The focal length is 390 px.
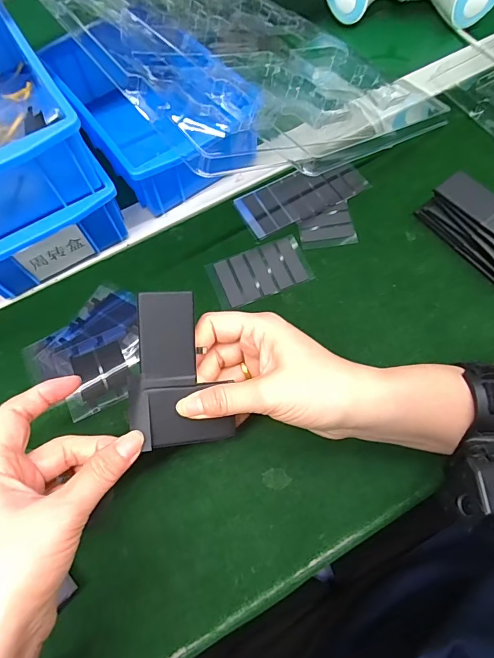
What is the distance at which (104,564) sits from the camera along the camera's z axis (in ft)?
0.871

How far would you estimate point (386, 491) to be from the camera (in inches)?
10.91

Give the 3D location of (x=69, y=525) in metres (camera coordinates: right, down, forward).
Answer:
(-0.085, 0.094, 0.189)

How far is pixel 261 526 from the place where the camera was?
0.885 feet

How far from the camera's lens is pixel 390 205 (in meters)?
0.373

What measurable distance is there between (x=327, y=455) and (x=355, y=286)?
0.143m

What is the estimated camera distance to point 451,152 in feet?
1.304

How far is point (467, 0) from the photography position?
444 millimetres

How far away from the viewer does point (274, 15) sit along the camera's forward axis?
0.454 m

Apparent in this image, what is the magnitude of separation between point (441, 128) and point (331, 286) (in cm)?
22.4

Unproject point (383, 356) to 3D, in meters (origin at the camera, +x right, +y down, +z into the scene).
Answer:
(0.109, 0.022, 0.313)

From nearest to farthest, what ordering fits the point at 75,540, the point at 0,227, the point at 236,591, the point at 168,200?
the point at 75,540, the point at 236,591, the point at 0,227, the point at 168,200

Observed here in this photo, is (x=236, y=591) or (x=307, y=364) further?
(x=236, y=591)

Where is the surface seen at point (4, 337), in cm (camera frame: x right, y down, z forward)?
(-21.1, 0.8, 34.2)

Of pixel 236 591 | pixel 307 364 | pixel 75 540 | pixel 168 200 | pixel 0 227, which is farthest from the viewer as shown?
pixel 168 200

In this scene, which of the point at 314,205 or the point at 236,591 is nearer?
the point at 236,591

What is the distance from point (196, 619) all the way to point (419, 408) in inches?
7.65

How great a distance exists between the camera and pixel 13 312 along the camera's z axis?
1.160 feet

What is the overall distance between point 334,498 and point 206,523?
9.1 cm

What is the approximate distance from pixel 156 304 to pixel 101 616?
205 millimetres

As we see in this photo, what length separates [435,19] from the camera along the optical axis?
0.486 m

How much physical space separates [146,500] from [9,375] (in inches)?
6.25

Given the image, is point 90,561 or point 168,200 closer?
point 90,561
